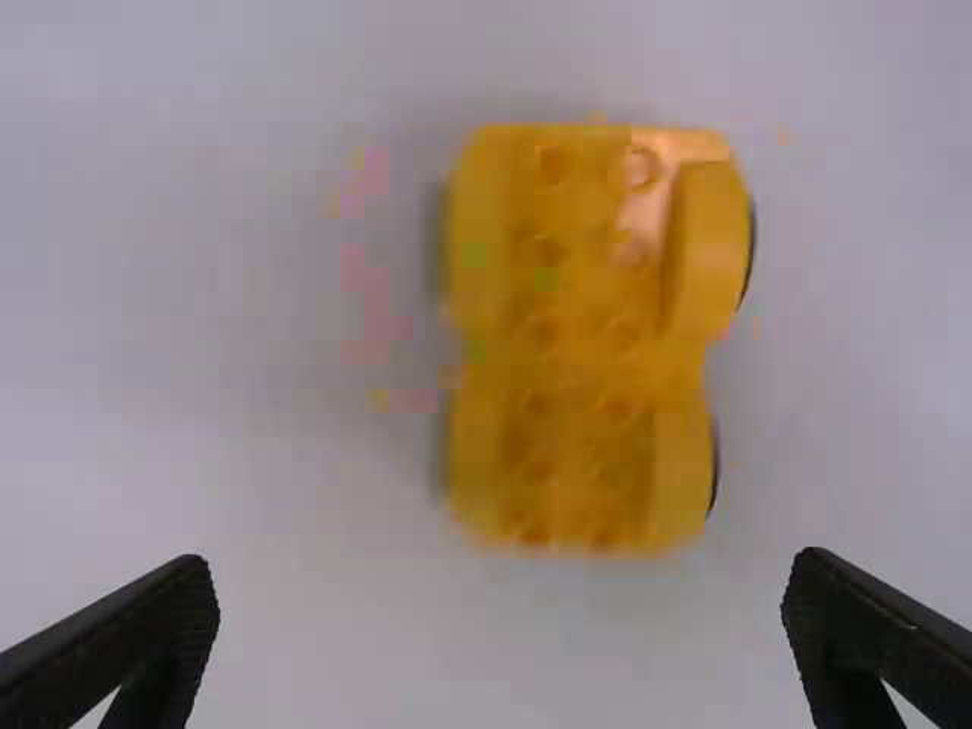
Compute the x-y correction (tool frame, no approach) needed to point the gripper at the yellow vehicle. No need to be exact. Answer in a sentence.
Adjust 15 millimeters right and 25 millimeters up.
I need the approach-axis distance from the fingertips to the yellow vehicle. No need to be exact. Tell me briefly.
37 millimeters more.
